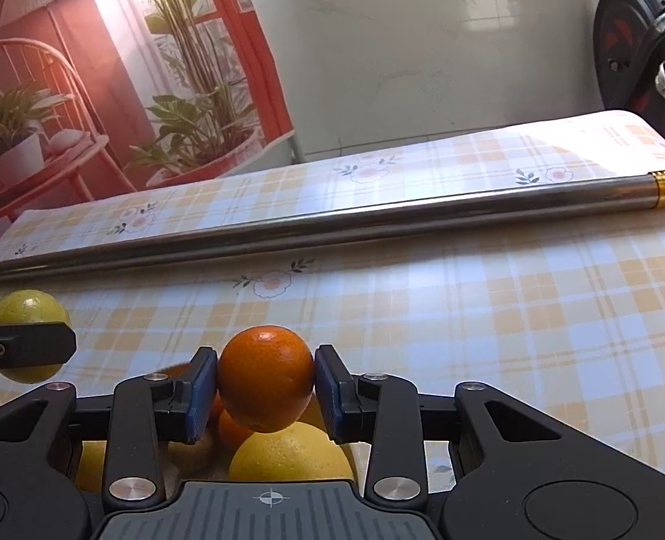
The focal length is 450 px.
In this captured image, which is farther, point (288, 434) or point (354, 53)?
point (354, 53)

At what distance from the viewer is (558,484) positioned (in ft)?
0.19

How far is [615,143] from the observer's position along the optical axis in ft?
1.25

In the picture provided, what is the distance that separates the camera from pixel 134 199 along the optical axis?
0.54m

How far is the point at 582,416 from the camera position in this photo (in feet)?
0.69

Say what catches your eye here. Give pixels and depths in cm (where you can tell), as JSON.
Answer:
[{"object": "large yellow fruit", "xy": [291, 453], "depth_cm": 18.6}, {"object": "yellow-green fruit", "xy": [27, 307]}]

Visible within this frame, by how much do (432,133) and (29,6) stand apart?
122.0 centimetres

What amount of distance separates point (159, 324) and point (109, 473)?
306mm

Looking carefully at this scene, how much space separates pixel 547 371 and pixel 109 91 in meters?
1.01

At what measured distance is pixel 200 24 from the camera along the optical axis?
37.02 inches

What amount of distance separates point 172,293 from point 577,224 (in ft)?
1.11

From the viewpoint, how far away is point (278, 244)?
36.3cm

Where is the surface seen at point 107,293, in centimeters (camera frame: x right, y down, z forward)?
(-21.3, 2.4, 39.0)

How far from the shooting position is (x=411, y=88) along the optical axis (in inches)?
52.01

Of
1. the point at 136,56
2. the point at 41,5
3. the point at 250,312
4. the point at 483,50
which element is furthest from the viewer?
the point at 483,50

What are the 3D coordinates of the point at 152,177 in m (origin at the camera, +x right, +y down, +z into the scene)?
(-0.443, -0.231, 1.039)

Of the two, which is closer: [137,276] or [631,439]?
[631,439]

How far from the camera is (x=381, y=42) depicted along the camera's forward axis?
122.4 centimetres
